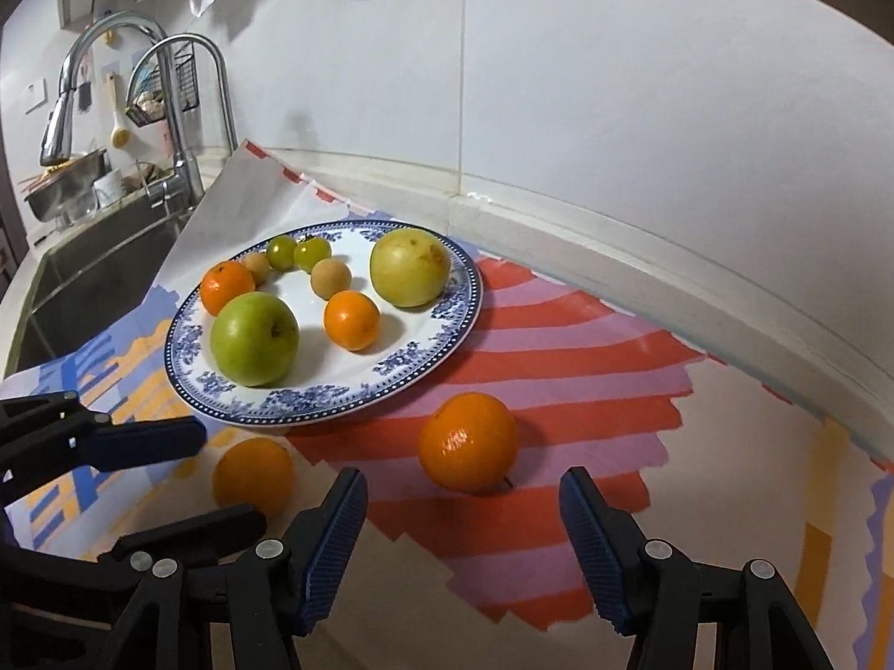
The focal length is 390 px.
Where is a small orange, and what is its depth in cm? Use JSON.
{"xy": [469, 440], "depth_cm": 13.4}
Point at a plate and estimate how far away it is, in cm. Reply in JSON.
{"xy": [331, 381], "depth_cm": 18.6}
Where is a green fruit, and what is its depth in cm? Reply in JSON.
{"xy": [255, 333], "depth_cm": 16.4}
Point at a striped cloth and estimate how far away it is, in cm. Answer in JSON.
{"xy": [590, 378], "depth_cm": 20.2}
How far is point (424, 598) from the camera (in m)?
0.122
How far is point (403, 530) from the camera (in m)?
0.142
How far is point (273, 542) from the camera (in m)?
0.073
